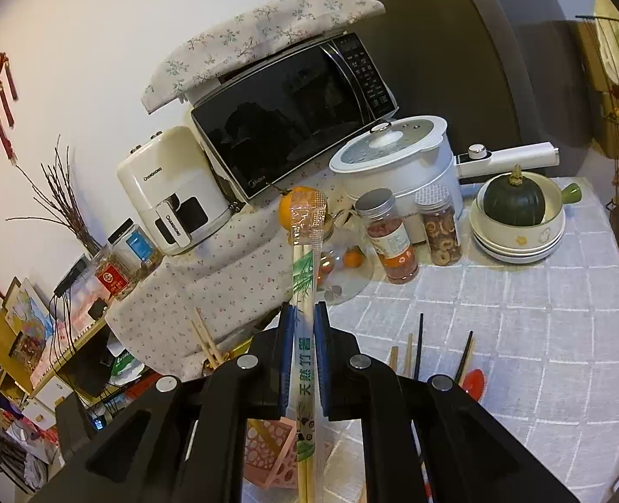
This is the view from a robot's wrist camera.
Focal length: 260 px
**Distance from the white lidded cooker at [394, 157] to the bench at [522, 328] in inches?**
11.5 inches.

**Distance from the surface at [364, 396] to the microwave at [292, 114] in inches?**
22.3 inches.

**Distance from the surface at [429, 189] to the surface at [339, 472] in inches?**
15.6 inches.

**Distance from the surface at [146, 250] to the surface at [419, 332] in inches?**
26.0 inches.

